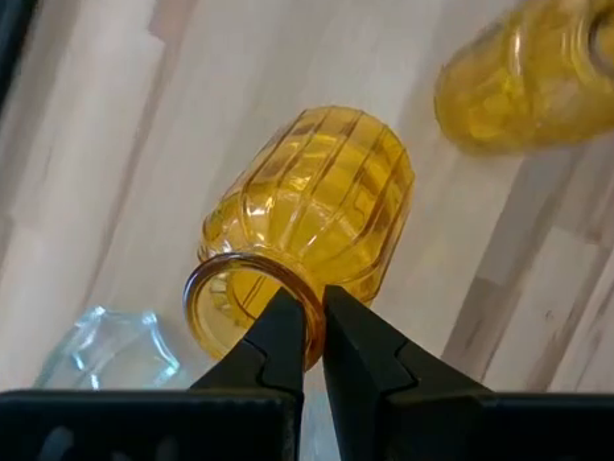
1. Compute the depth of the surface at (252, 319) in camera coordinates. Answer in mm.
118 mm
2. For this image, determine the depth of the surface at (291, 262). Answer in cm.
10.9 cm
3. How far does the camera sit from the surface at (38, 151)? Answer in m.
0.266 m
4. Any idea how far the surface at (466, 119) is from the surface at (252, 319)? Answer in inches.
5.8 in
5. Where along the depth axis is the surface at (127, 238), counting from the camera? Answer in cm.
23.8 cm
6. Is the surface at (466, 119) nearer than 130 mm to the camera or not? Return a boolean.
False
